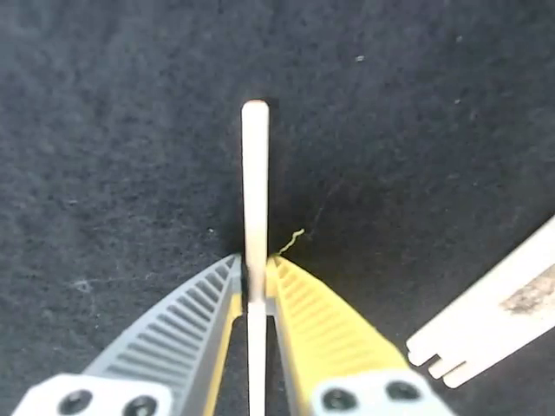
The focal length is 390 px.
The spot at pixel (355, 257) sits 141 mm from the camera.
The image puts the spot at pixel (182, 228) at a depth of 134 mm.
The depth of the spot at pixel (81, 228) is 137 mm.
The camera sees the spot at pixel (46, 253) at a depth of 145 mm.
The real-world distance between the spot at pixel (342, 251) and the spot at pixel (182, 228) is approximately 57 mm.
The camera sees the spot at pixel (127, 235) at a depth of 137 mm.
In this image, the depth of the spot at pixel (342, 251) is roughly 139 mm.
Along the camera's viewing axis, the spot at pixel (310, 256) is 142 mm out.
